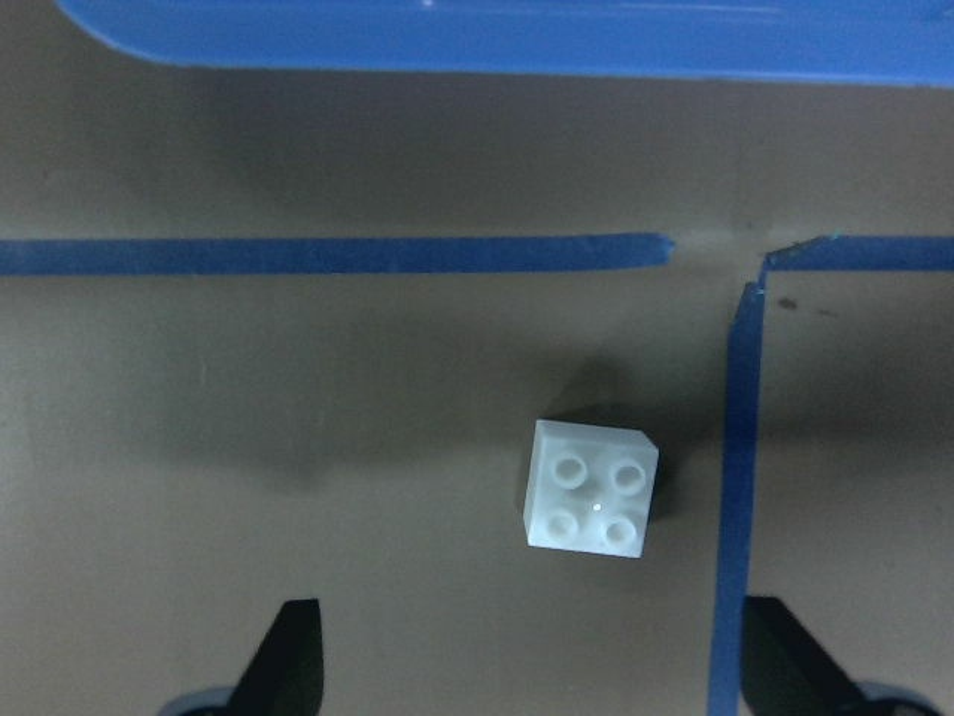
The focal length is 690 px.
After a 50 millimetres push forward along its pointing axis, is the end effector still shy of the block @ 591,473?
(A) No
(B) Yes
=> A
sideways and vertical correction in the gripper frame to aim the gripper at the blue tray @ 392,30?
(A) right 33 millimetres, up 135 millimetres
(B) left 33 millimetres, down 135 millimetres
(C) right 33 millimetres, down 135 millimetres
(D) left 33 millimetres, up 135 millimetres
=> D
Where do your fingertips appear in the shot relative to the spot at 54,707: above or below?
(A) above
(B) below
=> A
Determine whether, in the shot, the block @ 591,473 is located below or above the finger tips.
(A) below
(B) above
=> B
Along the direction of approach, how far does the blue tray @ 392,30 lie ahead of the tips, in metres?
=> 0.018 metres.
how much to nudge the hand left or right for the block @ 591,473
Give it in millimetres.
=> Right 17 millimetres.
